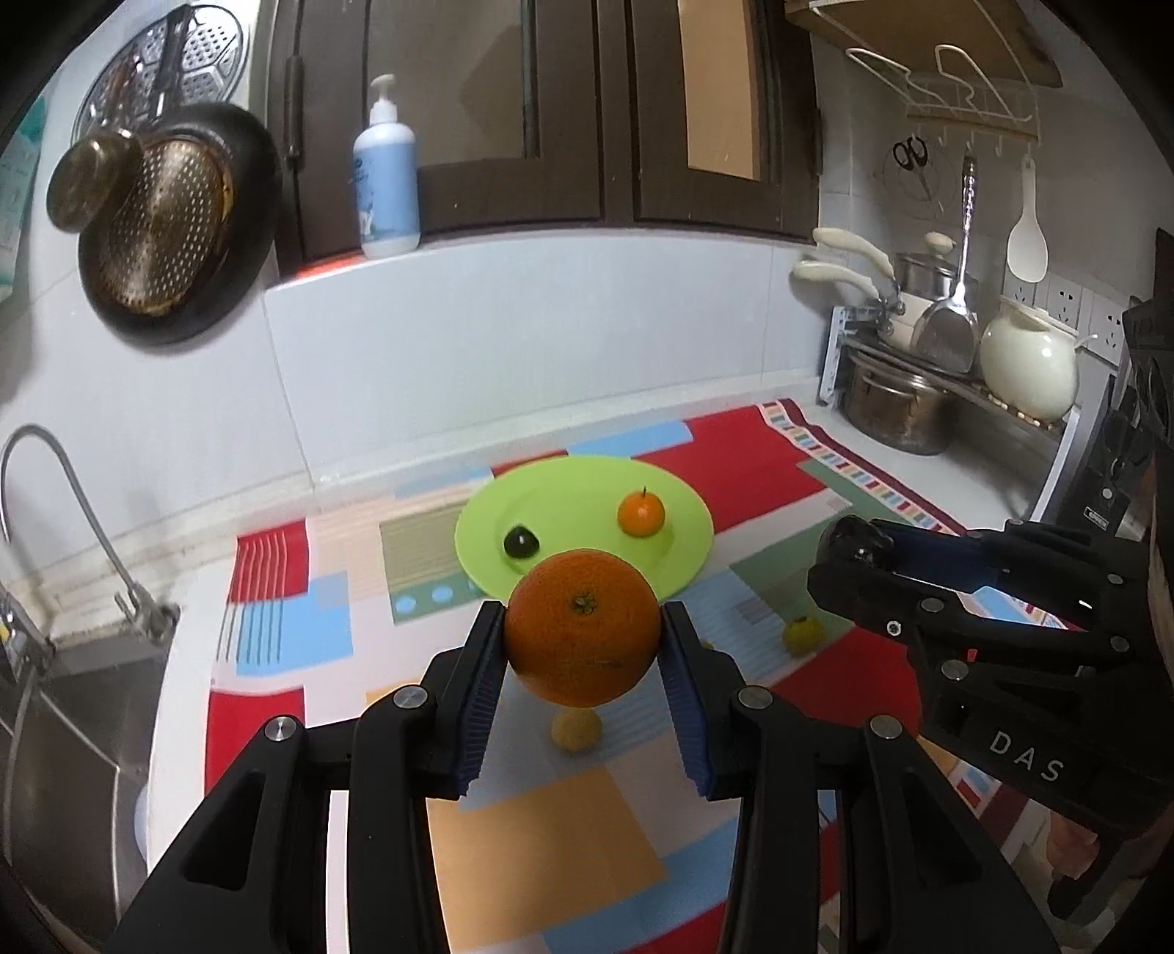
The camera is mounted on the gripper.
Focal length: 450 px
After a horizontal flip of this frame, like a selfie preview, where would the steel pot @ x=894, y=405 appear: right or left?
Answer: left
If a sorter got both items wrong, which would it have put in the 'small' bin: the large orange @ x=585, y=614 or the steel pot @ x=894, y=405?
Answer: the steel pot
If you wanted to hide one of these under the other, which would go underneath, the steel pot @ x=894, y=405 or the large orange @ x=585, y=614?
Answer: the large orange
